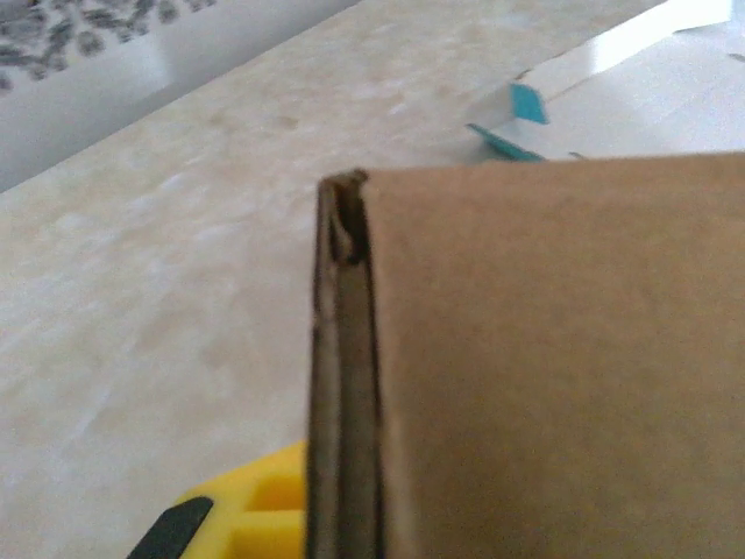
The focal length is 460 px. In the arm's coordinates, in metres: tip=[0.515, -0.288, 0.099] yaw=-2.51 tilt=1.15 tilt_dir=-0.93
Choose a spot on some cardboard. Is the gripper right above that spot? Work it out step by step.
Cardboard: at (655, 86)
Where the gripper would land: (370, 534)
Error right in the image ≈ 0.201 m
Error up in the image ≈ 0.279 m
Image right, in the arm's axes = (cos(yaw), sin(yaw)) = (cos(-2.51), sin(-2.51)) = (-0.807, -0.590)
Image up, in the arm's axes = (-sin(yaw), cos(yaw)) = (0.590, -0.807)
Move = error right × image right + error up × image up = 0.201 × (-0.807, -0.590) + 0.279 × (0.590, -0.807) = (0.002, -0.344) m
Goal = tip + move = (0.515, -0.288) + (0.002, -0.344) = (0.517, -0.632) m
Length of the move = √(0.002² + (-0.344)²) = 0.344 m
Lined up (within 0.02 m)? 0.344 ≥ 0.02, so no
